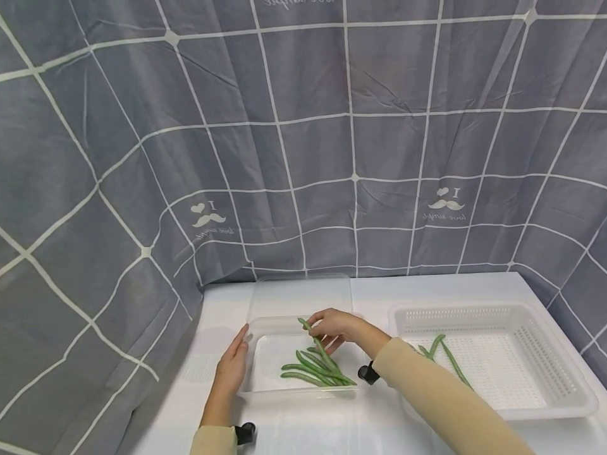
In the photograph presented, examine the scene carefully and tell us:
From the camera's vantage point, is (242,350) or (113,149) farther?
(242,350)

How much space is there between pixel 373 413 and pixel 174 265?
1.862ft

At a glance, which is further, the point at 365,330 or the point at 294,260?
the point at 294,260

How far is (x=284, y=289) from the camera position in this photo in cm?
90.7

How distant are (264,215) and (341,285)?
1.094ft

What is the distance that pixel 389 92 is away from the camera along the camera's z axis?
0.554 m

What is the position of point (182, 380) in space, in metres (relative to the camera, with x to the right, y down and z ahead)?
(-0.266, 0.383, 0.715)

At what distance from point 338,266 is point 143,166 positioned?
55.7 cm

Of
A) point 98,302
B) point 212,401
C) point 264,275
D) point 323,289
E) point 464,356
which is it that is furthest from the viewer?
point 264,275

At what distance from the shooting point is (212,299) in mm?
917

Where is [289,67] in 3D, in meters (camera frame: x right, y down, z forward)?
(-0.025, -0.321, 0.546)

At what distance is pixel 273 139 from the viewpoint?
2.074 ft

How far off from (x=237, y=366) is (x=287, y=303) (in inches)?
10.14

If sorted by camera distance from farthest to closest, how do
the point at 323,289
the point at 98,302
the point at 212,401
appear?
1. the point at 323,289
2. the point at 212,401
3. the point at 98,302

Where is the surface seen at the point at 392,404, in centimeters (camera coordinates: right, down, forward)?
(18.7, 41.8, 61.4)

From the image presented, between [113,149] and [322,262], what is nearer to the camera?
[113,149]

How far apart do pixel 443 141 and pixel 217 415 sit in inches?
28.20

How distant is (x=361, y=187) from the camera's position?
721 millimetres

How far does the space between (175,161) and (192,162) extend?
3.3 cm

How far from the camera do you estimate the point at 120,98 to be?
574 mm

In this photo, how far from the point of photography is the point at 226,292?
0.926 m

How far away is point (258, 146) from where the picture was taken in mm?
658

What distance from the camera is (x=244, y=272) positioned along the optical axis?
913 mm
